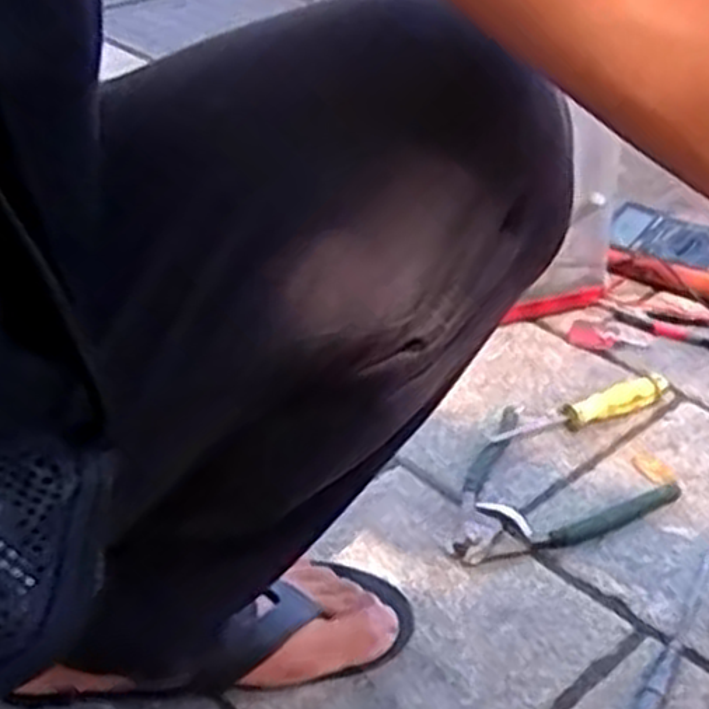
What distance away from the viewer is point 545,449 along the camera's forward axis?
2.834ft

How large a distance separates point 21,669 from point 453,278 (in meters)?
0.211

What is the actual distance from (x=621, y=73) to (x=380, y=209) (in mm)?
111

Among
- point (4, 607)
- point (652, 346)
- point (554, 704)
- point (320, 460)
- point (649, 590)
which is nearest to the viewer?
point (4, 607)

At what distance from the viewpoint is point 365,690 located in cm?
67.3

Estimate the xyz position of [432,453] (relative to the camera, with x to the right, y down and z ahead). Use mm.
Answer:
(64, 81, 859)

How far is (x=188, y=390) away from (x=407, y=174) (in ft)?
0.372

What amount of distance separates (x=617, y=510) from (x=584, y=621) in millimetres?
118

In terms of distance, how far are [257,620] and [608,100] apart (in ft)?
1.412

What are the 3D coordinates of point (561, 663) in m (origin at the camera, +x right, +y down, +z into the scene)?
(0.137, 0.205, 0.686)

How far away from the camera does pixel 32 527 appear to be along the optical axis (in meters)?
0.279

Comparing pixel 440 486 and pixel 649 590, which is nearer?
pixel 649 590

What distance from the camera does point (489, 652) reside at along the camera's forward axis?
2.277ft

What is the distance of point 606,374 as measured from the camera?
3.134ft

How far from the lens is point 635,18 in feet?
1.003

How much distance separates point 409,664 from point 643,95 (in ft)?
1.536

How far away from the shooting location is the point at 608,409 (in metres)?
0.883

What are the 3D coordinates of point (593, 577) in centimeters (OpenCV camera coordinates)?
(17.2, 16.1, 74.7)

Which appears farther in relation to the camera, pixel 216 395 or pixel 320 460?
pixel 320 460

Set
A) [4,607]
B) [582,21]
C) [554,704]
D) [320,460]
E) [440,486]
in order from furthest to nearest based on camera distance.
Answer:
[440,486] > [554,704] > [320,460] > [582,21] > [4,607]

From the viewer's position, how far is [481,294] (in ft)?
1.389

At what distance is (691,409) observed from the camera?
0.908 m

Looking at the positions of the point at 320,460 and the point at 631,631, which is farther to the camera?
the point at 631,631
